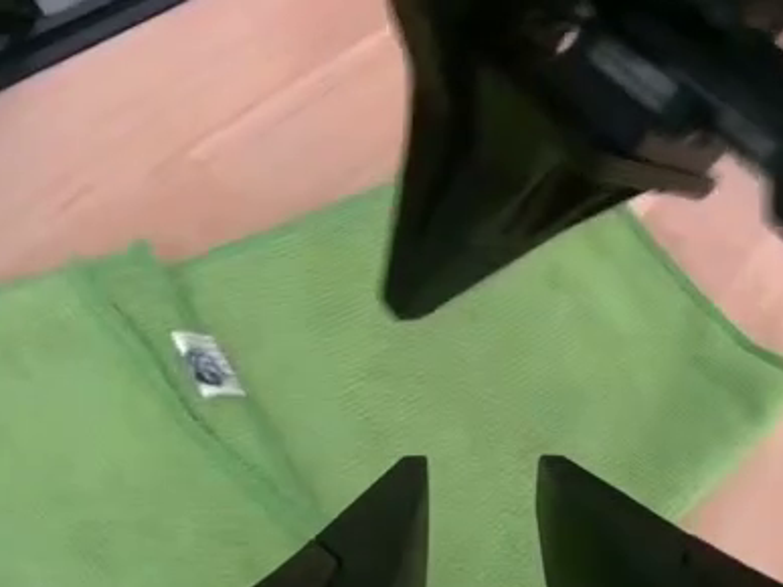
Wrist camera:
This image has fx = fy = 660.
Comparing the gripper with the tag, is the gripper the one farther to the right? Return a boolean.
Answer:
true
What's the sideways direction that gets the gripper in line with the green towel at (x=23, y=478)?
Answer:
left
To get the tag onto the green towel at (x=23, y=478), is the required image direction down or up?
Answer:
down
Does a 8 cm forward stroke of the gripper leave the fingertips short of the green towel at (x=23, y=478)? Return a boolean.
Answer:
false
